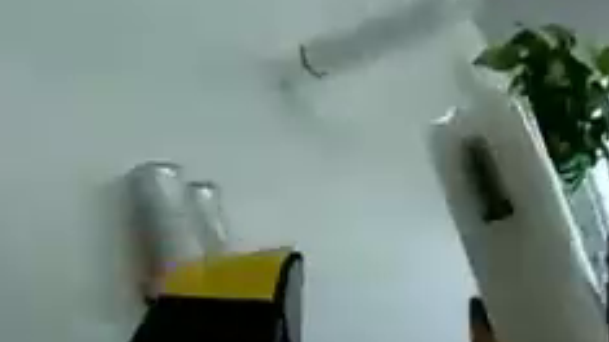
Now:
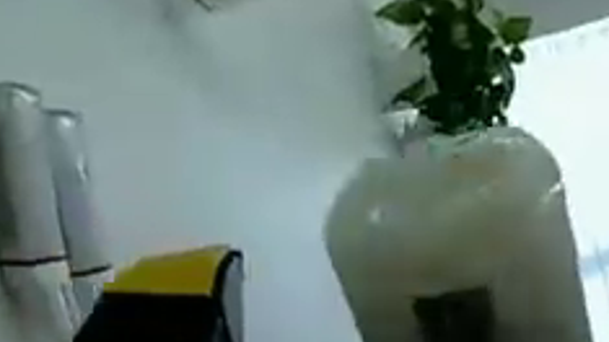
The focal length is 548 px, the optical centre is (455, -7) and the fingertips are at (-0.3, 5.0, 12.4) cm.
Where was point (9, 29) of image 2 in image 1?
[138, 114]
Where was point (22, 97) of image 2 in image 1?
[164, 173]
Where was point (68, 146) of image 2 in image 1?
[209, 215]
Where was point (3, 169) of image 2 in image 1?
[154, 242]
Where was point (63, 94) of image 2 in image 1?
[200, 168]
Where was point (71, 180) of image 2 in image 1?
[214, 244]
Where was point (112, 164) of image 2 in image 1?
[249, 228]
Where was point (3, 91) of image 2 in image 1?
[147, 171]
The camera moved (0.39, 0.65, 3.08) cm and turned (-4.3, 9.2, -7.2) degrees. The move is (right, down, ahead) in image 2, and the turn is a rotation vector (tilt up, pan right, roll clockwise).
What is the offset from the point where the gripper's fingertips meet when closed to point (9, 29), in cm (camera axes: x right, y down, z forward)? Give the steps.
Match in image 1: (138, 114)
Lens distortion: too large to triangulate
Depth ≈ 21.6 cm
Right of the camera ≈ -23.4 cm
Down from the camera ≈ 1.9 cm
Offset = (right, down, depth) − fingertips = (-23.4, 1.9, 21.6) − (-0.3, 5.0, 12.4) = (-23.1, -3.1, 9.2) cm
Between the fingers? no
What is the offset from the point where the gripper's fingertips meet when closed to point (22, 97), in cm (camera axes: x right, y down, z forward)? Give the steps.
Match in image 1: (164, 173)
Lens distortion: too large to triangulate
Depth ≈ 18.8 cm
Right of the camera ≈ -19.7 cm
Down from the camera ≈ 4.7 cm
Offset = (right, down, depth) − fingertips = (-19.7, 4.7, 18.8) − (-0.3, 5.0, 12.4) = (-19.4, -0.3, 6.4) cm
Between the fingers? no
